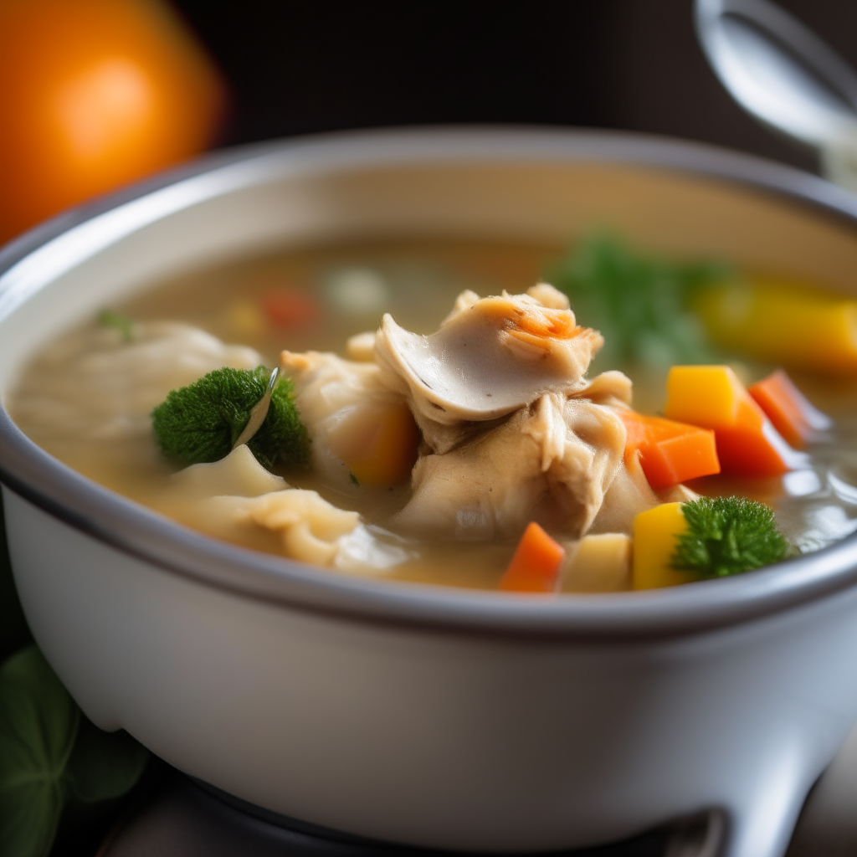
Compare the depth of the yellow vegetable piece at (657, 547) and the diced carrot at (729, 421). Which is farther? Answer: The diced carrot.
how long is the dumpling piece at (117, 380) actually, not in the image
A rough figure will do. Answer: Approximately 5 cm.
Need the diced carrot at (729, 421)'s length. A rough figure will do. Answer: Approximately 3 cm.
